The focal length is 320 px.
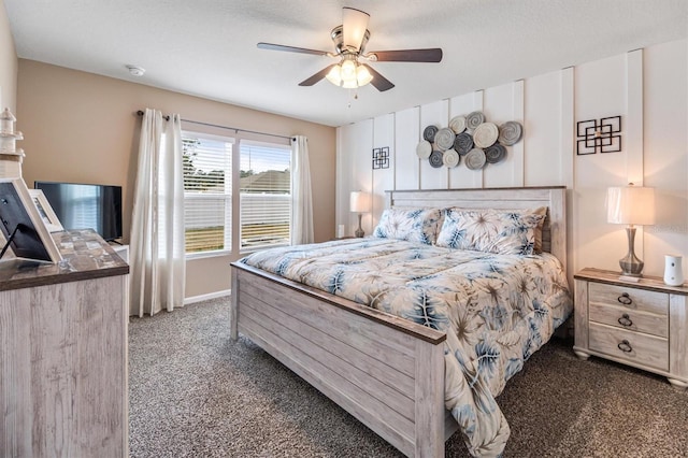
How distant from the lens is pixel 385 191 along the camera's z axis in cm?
452

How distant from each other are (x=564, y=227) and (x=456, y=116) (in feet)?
5.47

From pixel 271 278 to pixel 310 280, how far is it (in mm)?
394

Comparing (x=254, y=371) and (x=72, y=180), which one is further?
(x=72, y=180)

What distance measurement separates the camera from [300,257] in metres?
2.47

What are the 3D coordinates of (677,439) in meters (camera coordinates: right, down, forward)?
(1.76, 1.11, 1.70)

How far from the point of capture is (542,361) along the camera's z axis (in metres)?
2.54

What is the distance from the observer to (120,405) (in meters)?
1.05

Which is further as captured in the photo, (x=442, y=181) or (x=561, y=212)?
(x=442, y=181)

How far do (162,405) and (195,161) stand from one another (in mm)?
2780

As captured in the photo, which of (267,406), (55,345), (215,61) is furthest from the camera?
(215,61)

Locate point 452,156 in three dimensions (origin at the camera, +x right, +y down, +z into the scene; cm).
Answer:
(125, -84, 373)

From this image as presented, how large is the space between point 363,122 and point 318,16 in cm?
274

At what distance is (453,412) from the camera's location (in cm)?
138

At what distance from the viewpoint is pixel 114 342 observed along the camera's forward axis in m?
1.02

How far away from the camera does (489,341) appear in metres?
1.70

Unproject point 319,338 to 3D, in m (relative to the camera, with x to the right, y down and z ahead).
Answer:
(-0.15, 0.67, 1.98)

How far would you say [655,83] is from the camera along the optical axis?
2553mm

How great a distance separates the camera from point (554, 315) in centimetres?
253

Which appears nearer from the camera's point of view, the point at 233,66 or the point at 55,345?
the point at 55,345

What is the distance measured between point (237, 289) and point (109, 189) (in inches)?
65.8

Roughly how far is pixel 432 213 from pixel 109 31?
128 inches

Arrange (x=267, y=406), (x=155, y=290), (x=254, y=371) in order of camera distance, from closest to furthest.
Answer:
(x=267, y=406), (x=254, y=371), (x=155, y=290)
